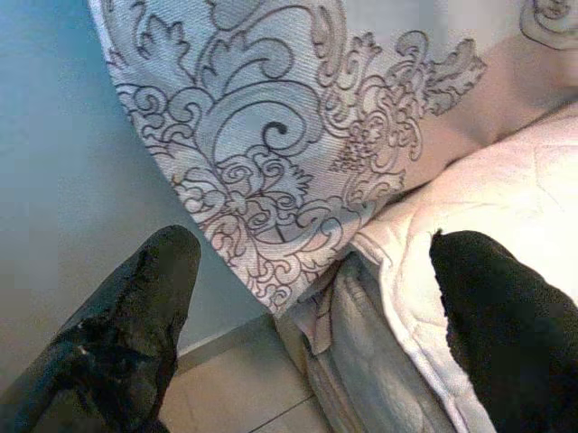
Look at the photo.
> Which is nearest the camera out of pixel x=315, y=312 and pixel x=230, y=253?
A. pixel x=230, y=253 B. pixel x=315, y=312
A.
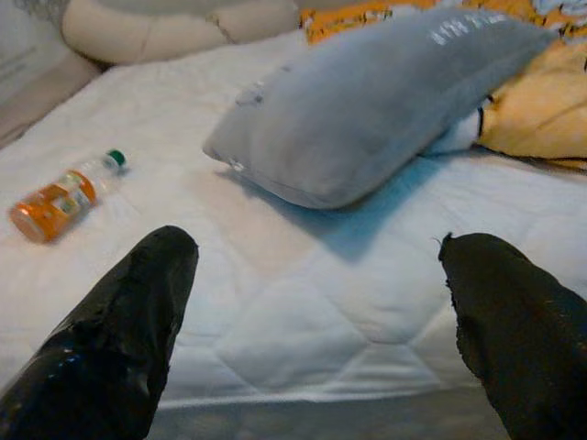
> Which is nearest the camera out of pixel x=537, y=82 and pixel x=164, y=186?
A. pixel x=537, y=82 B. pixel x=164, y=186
A.
